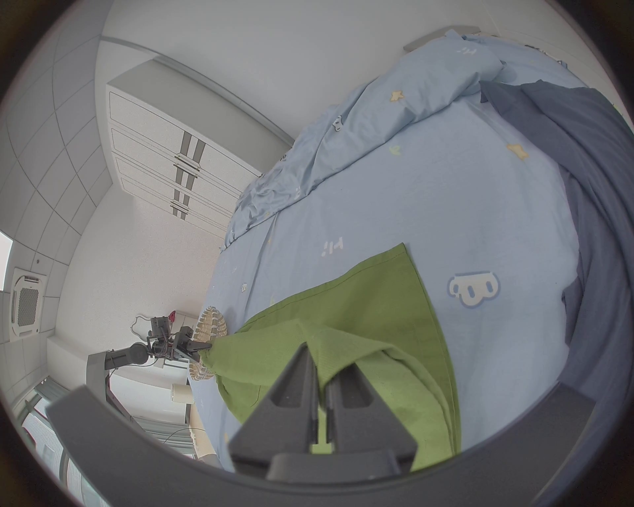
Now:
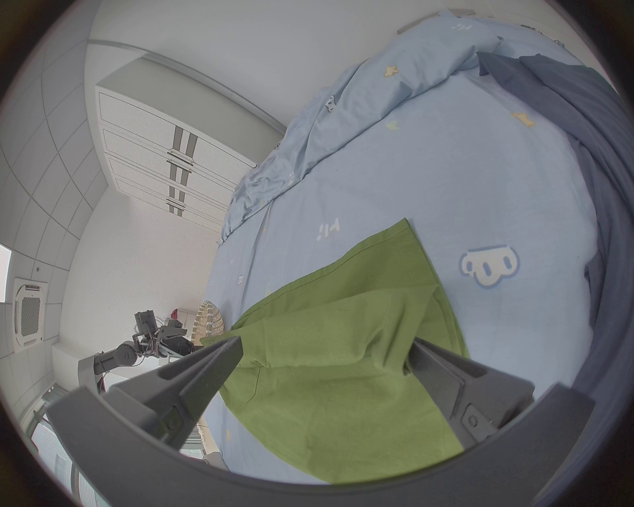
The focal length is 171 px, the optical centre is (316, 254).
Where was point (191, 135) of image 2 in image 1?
[199, 141]
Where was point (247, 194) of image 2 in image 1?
[253, 204]
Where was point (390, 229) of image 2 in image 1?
[389, 252]
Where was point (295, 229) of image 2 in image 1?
[300, 244]
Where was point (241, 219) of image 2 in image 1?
[246, 227]
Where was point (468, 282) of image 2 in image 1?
[454, 302]
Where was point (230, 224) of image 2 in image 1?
[234, 232]
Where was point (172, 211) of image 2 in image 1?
[176, 214]
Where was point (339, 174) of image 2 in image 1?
[344, 194]
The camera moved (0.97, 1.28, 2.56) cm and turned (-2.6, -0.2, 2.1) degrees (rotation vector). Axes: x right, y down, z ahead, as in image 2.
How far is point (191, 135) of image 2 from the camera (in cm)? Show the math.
In image 1: (199, 141)
Lens distortion: too large to triangulate
Depth by eye ≈ 85.1 cm
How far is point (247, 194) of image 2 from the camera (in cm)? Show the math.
In image 1: (253, 204)
Lens distortion: small
Without the rotation = (253, 204) rotated by (2.6, 0.2, -2.1) degrees = (251, 198)
Disparity in x = 251 - 247 = 4 px, too small to triangulate
Depth by eye ≈ 72.1 cm
